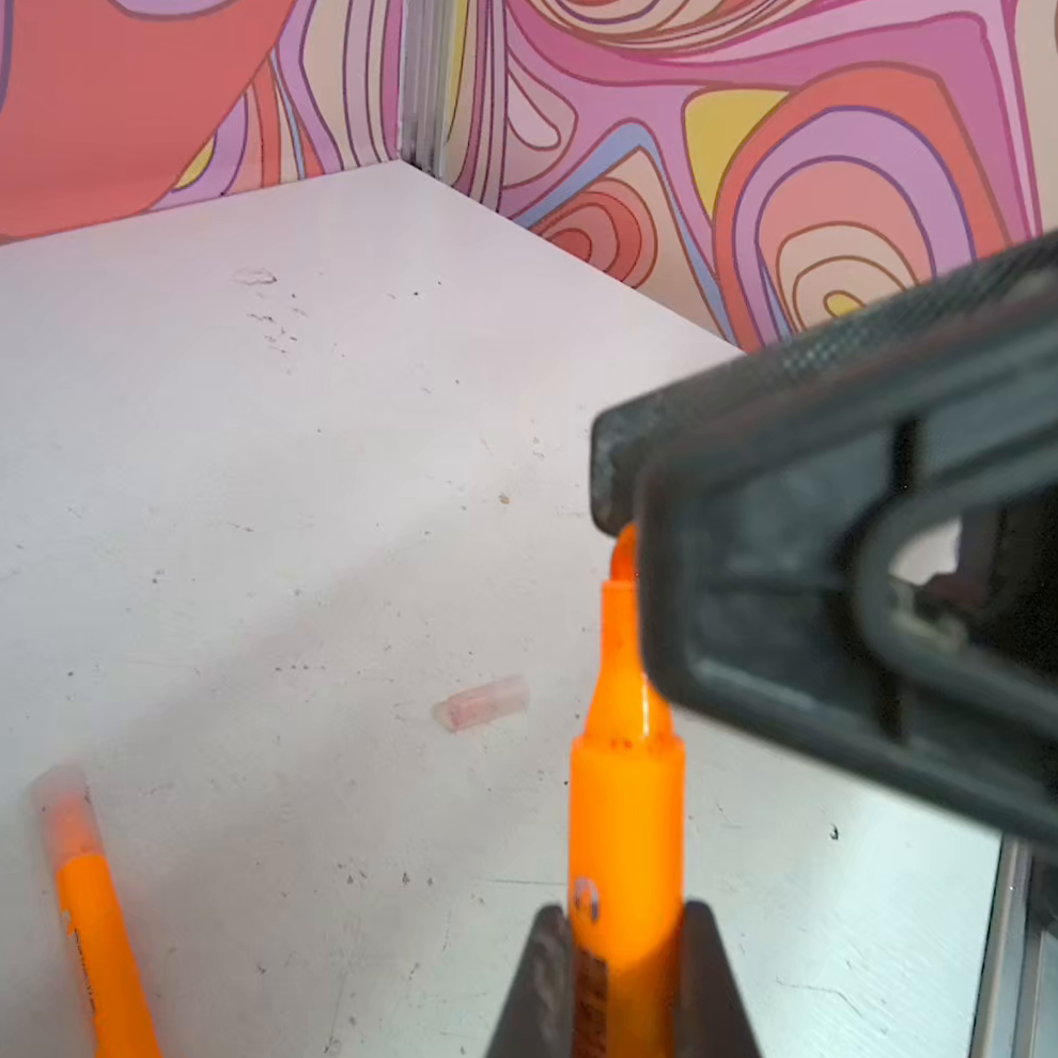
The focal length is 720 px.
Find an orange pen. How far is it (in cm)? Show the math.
Pixel: (629, 750)
Opposite edges: (570, 861), (682, 861)
Size in the image = 682 - 570 = 112 px
Real size ~ 1.4 cm
Distance from the camera = focal length * real size / size in the image = 720 * 1.4 / 112 = 9.0 cm
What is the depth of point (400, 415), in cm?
47.0
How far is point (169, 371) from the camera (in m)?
0.45
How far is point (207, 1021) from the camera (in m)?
0.23
